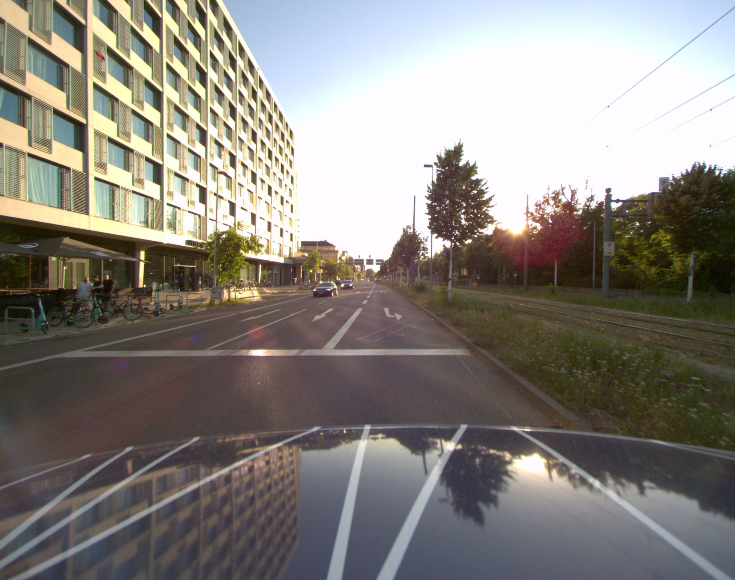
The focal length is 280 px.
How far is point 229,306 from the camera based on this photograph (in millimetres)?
18470

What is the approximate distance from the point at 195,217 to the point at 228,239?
10.5m

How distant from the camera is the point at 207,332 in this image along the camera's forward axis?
9638mm

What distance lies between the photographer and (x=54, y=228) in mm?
15698

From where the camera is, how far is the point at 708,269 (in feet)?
80.2

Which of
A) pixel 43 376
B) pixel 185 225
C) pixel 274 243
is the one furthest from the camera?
pixel 274 243

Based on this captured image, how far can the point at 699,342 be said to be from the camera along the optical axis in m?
7.24

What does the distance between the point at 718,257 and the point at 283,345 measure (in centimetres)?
3493

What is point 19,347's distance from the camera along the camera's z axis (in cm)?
789

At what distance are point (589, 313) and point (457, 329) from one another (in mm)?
8631

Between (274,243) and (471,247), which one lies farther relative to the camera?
(274,243)

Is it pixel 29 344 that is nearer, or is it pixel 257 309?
pixel 29 344

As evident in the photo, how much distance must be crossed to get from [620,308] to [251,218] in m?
37.9

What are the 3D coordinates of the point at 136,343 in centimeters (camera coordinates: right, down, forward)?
(-665, 154, 822)

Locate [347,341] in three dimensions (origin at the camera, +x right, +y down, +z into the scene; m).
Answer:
(-0.57, 1.41, 7.91)

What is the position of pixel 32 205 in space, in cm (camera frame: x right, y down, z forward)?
(-1662, -419, 1402)

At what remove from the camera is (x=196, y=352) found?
704cm

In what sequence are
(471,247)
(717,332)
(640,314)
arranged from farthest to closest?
1. (471,247)
2. (640,314)
3. (717,332)

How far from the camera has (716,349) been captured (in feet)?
20.8

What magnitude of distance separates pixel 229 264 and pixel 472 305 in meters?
15.6

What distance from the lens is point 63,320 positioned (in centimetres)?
994

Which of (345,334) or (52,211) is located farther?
(52,211)

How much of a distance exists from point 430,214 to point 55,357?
538 inches
